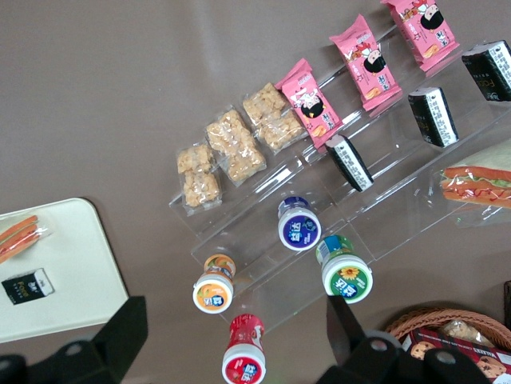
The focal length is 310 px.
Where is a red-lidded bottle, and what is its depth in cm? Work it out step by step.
Pixel: (244, 352)
Edges: (227, 348), (262, 348)
Span in the image = 262 − 227 = 35 px
True span ≈ 4.5 cm
Depth = focal length × true span / span in the image = 310 × 4.5 / 35 = 39.9 cm
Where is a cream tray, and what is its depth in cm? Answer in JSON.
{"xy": [69, 268], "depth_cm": 60.9}
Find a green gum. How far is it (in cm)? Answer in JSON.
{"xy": [346, 276], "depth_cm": 34.3}
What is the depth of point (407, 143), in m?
0.529
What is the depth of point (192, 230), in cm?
58.2
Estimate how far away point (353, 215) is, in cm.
56.1
